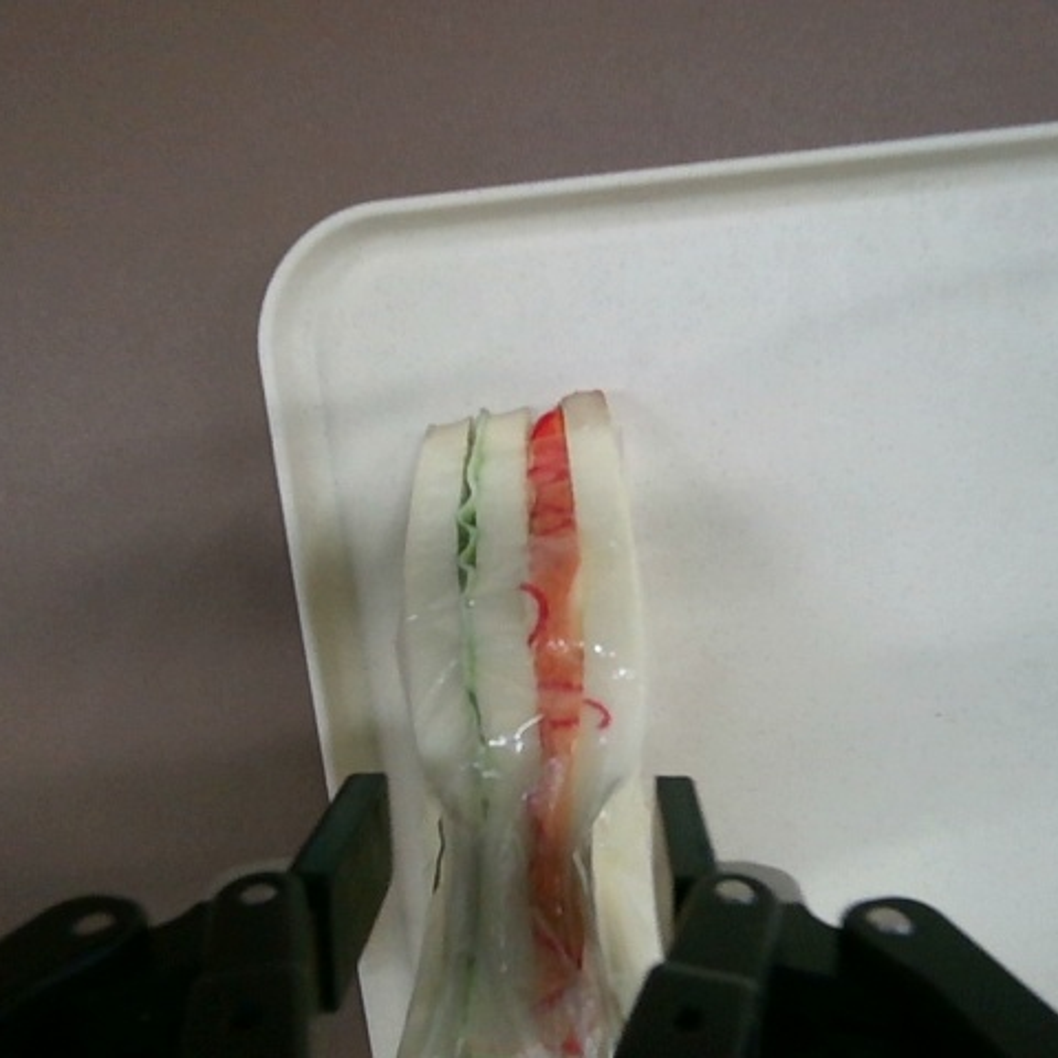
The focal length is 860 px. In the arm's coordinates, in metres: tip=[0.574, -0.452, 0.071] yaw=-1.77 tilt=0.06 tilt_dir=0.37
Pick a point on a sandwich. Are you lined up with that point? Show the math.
Sandwich: pixel (534, 730)
Where the gripper would land: (524, 814)
Error right in the image ≈ 0.002 m
Error up in the image ≈ 0.016 m
Image right, in the arm's axes = (cos(yaw), sin(yaw)) = (cos(-1.77), sin(-1.77)) = (-0.198, -0.980)
Image up, in the arm's axes = (-sin(yaw), cos(yaw)) = (0.980, -0.198)
Move = error right · image right + error up · image up = 0.002 · (-0.198, -0.980) + 0.016 · (0.980, -0.198) = (0.015, -0.005) m
Goal = tip + move = (0.574, -0.452) + (0.015, -0.005) = (0.589, -0.457) m
Length of the move = √(0.015² + (-0.005)²) = 0.016 m
Lined up (within 0.02 m)? 0.016 < 0.02, so yes
